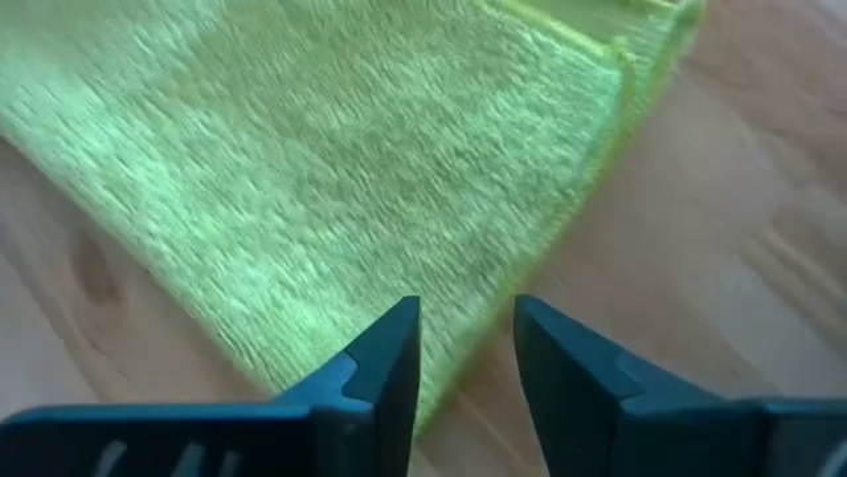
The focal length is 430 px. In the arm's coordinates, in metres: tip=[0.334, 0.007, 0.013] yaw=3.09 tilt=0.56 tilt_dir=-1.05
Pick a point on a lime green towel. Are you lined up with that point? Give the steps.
Lime green towel: at (336, 154)
Spot straight below the gripper: (486, 309)
Gap right in the picture ≈ -0.051 m
Gap up in the picture ≈ 0.051 m
Picture right, in the arm's axes = (cos(yaw), sin(yaw)) = (cos(3.09), sin(3.09)) = (-0.999, 0.052)
Picture up, in the arm's axes = (-sin(yaw), cos(yaw)) = (-0.052, -0.999)
Move = gap right · picture right + gap up · picture up = -0.051 · (-0.999, 0.052) + 0.051 · (-0.052, -0.999) = (0.048, -0.054) m
New position = tip + move = (0.334, 0.007) + (0.048, -0.054) = (0.382, -0.047) m
Length of the move = √(0.048² + (-0.054)²) = 0.072 m
Lined up (within 0.02 m)? 0.072 ≥ 0.02, so no
